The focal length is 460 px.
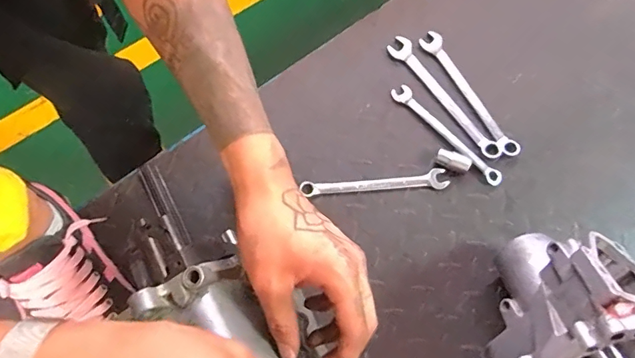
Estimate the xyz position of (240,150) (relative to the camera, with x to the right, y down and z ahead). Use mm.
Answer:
(-53, -20, 316)

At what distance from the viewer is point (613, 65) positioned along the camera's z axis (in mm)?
603

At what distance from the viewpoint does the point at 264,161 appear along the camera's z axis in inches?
12.32

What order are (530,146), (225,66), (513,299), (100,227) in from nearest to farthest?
(225,66) → (513,299) → (100,227) → (530,146)

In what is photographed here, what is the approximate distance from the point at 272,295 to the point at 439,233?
27.8 centimetres

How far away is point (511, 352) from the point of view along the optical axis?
0.429 metres

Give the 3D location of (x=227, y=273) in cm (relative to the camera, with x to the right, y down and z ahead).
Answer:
(-6.8, 7.1, 34.4)

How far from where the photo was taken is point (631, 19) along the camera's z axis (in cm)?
62.5

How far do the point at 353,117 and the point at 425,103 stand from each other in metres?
0.095

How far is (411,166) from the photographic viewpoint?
1.799 ft

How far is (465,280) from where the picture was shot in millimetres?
513

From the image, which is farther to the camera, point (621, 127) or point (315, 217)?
point (621, 127)

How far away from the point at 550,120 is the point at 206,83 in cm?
45.8

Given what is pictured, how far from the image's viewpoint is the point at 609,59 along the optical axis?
605mm

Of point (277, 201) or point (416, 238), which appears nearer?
point (277, 201)

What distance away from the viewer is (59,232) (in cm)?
43.2

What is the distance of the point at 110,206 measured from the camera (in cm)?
51.8

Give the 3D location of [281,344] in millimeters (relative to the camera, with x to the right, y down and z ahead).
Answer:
(-25, 118, 327)

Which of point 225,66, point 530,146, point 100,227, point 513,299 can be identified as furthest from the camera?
point 530,146

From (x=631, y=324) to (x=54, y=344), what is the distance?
0.386 m

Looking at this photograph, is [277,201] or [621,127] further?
[621,127]

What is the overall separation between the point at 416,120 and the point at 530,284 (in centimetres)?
23.3

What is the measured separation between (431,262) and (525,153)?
0.600 feet
